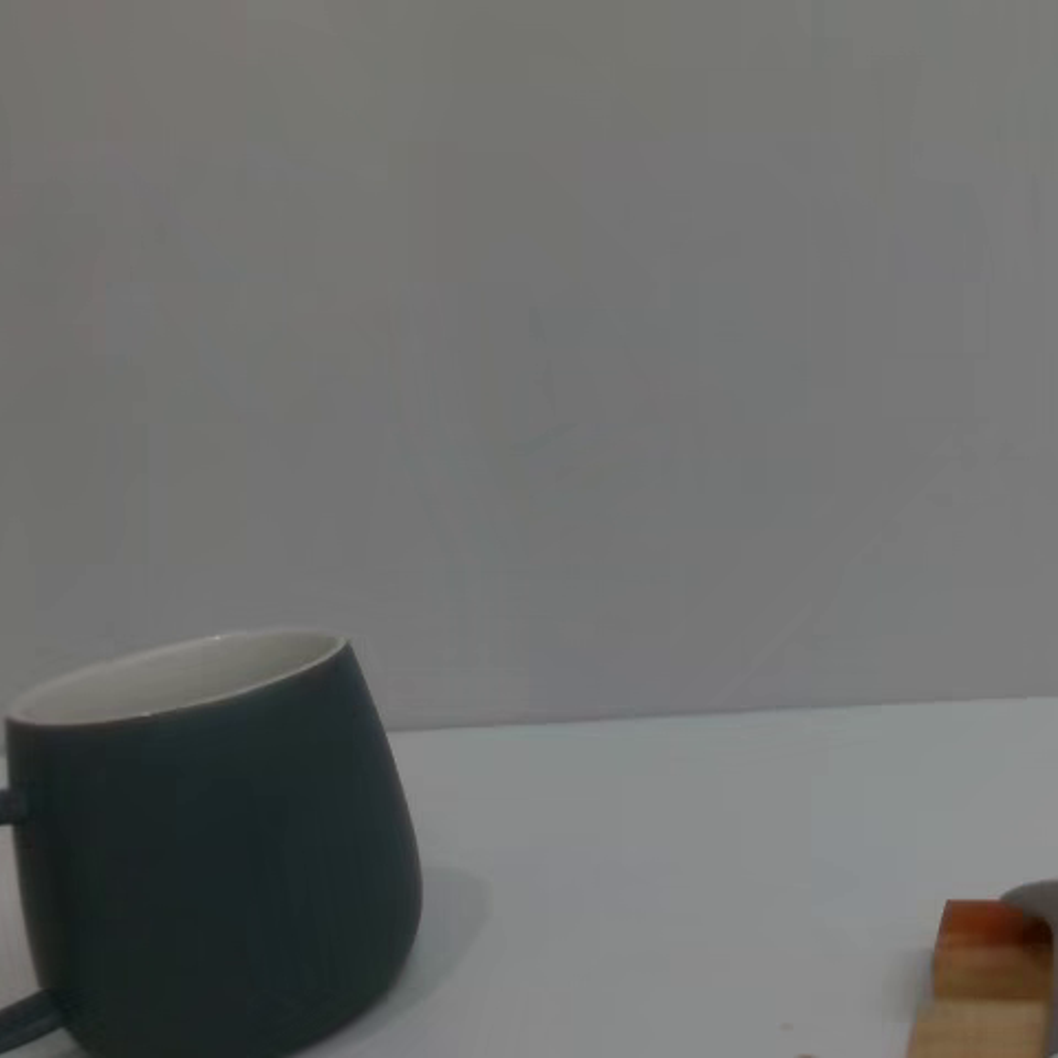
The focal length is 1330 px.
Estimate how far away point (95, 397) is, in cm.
55.7
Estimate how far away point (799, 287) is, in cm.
48.7
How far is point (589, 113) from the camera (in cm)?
48.1
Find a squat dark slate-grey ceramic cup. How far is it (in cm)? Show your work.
Location: (201, 803)
Endpoints: (16, 844), (415, 844)
Size in the image = 415 − 16 = 399 px
Physical size ≈ 9.4 cm
Distance from the camera = focal length × physical size ÷ size in the image = 1330 × 9.4 ÷ 399 = 31.3 cm
